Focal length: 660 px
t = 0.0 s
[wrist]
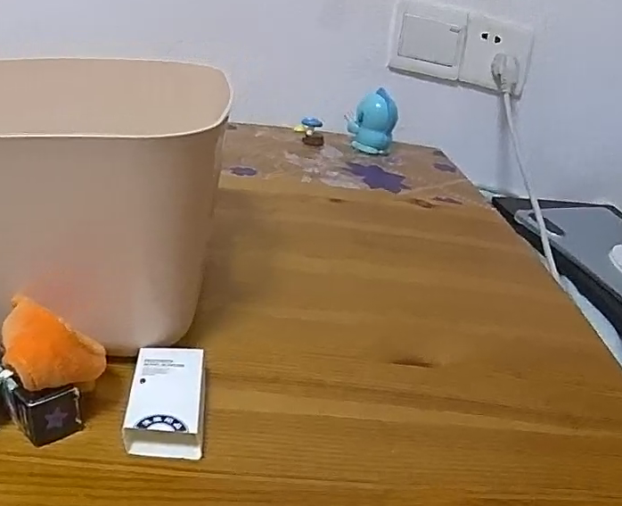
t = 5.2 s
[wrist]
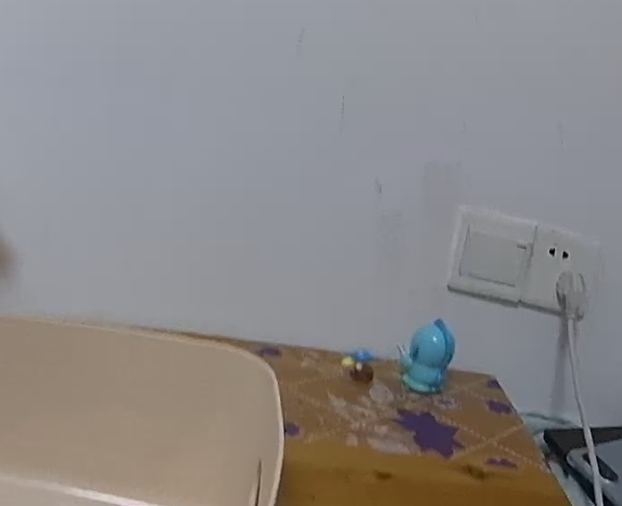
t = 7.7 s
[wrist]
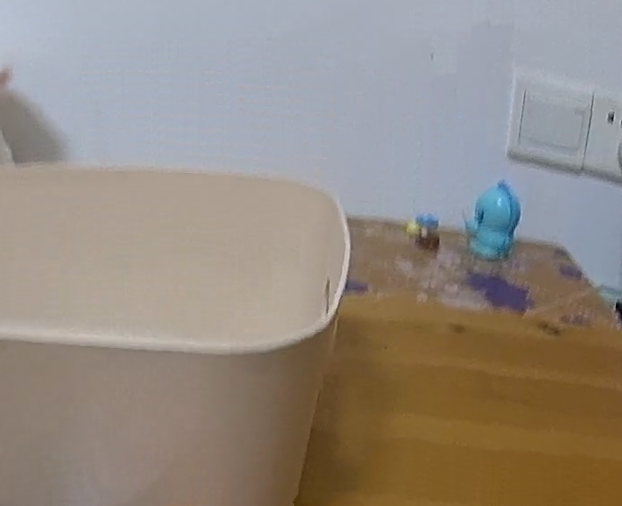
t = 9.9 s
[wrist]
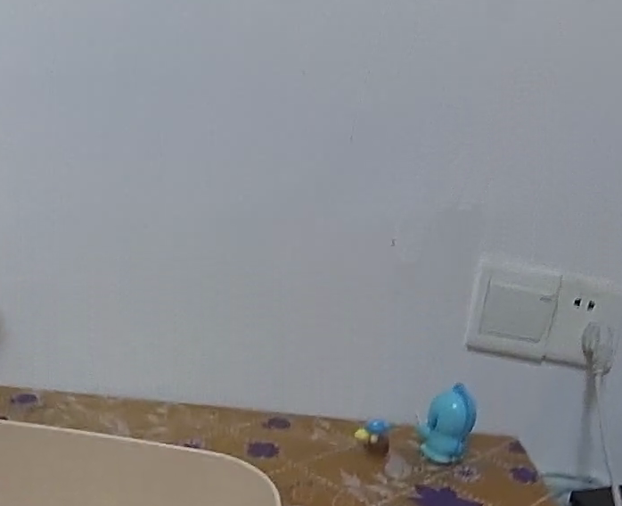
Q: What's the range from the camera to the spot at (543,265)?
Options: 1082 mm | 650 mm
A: 650 mm
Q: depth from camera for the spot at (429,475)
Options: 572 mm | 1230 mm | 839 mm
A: 572 mm
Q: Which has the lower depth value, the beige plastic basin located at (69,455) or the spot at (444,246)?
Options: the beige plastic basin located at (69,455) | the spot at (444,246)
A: the beige plastic basin located at (69,455)
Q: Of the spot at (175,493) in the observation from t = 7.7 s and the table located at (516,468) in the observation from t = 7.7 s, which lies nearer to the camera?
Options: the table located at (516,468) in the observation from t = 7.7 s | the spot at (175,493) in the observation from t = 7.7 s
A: the spot at (175,493) in the observation from t = 7.7 s
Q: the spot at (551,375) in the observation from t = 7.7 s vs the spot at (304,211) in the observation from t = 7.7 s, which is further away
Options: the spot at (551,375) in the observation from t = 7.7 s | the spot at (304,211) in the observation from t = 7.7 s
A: the spot at (551,375) in the observation from t = 7.7 s
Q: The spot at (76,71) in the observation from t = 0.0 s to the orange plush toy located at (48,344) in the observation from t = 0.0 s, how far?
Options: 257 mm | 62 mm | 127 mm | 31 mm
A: 257 mm
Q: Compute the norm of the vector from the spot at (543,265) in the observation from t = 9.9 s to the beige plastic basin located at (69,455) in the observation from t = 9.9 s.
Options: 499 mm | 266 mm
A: 499 mm
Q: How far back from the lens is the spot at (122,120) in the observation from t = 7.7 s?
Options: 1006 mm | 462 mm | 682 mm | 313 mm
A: 682 mm
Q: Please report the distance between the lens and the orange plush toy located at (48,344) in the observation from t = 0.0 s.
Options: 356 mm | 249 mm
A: 249 mm
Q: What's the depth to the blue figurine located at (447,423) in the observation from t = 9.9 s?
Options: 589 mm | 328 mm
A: 589 mm
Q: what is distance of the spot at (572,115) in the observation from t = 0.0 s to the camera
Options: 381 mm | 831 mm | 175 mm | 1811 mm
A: 831 mm
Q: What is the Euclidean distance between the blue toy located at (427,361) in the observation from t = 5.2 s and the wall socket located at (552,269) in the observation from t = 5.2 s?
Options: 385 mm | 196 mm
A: 196 mm
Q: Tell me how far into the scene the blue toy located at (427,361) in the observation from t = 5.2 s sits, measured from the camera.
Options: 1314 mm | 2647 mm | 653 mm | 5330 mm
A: 653 mm
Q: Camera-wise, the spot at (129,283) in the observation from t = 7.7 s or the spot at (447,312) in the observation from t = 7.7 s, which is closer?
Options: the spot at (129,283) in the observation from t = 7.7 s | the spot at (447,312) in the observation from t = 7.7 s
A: the spot at (129,283) in the observation from t = 7.7 s
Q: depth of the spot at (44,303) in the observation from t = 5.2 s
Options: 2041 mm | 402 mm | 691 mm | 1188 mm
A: 691 mm
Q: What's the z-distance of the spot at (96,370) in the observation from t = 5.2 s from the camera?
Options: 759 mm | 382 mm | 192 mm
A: 382 mm
